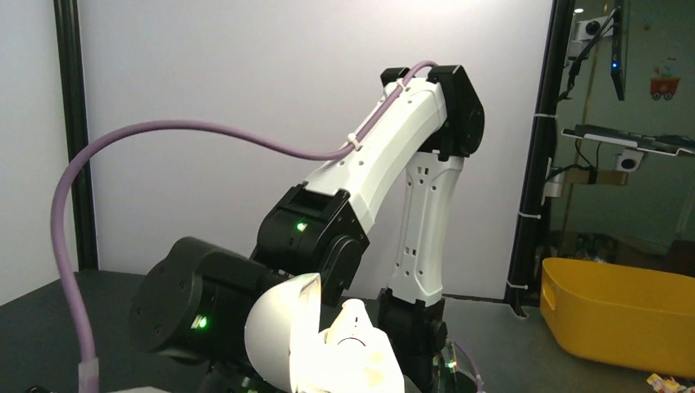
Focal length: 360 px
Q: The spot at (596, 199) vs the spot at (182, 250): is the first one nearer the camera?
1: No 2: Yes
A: 1
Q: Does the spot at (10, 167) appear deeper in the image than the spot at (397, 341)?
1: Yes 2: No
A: 1
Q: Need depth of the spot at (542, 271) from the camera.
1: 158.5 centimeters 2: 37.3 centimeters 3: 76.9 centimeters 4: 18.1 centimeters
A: 3
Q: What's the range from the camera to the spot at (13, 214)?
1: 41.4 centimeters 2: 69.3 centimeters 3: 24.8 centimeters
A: 2
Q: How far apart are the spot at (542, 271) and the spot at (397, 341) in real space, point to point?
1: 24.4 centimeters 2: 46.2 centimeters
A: 2
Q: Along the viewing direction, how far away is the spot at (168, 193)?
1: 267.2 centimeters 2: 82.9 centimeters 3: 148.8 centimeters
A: 2
